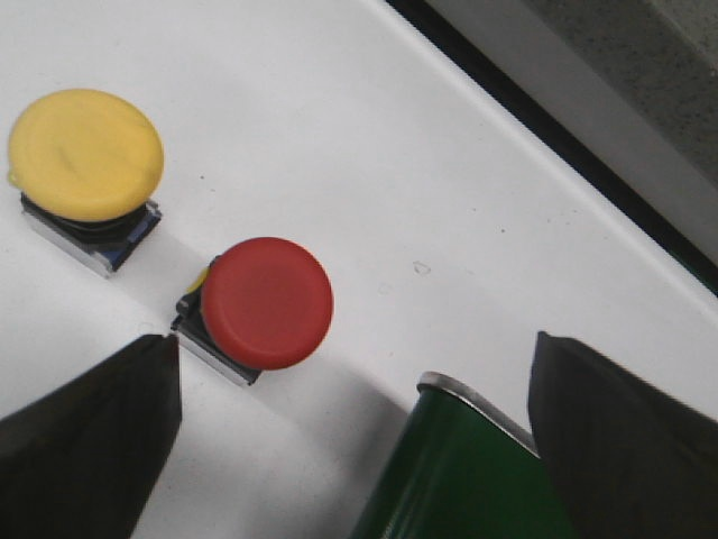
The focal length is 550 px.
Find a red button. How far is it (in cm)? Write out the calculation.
Location: (267, 302)
Endpoints: (219, 256), (315, 351)
Size in pixels = sqrt((315 - 219)^2 + (351 - 256)^2) = 135 px
Actual size ≈ 3.9 cm
Distance = focal length * actual size / size in pixels = 550 * 3.9 / 135 = 15.9 cm
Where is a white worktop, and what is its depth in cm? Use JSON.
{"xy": [337, 135], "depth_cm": 27.3}
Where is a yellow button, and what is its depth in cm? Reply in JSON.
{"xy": [85, 153], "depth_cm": 15.1}
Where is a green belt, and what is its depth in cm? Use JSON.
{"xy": [459, 473], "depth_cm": 17.4}
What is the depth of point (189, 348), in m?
0.214
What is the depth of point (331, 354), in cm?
24.1
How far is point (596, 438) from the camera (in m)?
0.087
